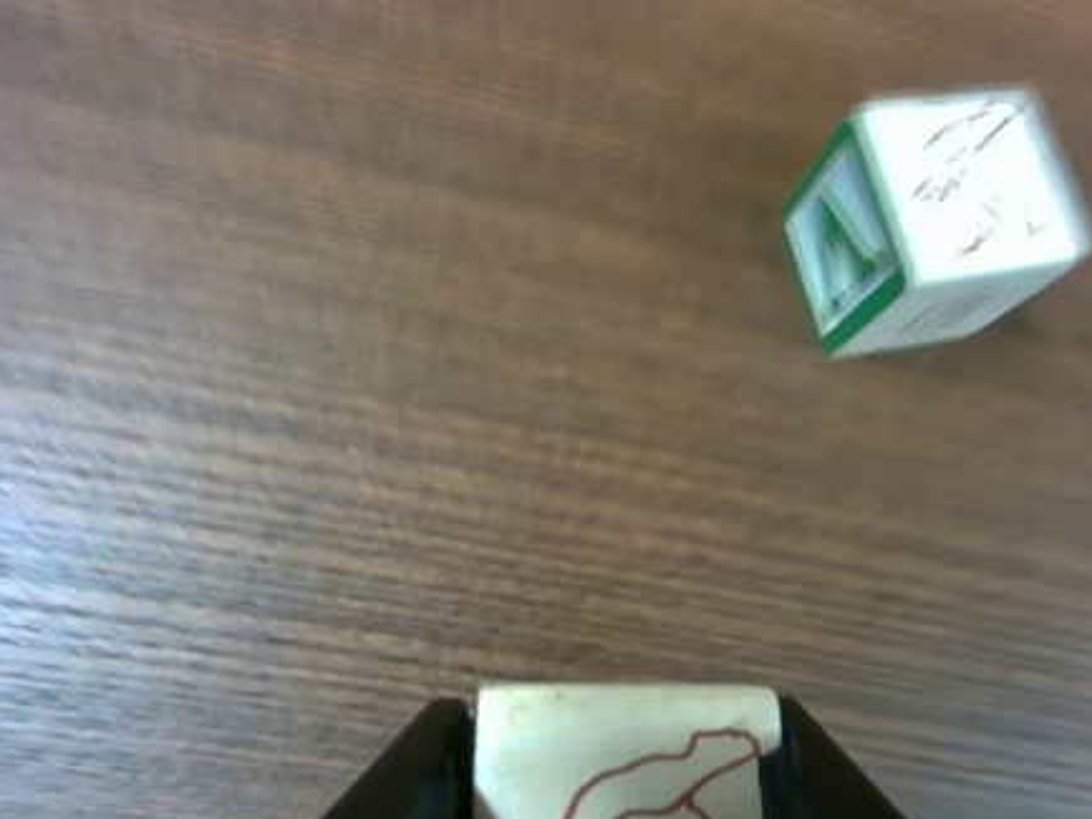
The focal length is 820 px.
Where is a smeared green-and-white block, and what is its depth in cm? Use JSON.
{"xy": [936, 225], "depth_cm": 11.8}
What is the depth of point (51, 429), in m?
0.115
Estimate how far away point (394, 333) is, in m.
0.129
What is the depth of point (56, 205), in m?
0.124
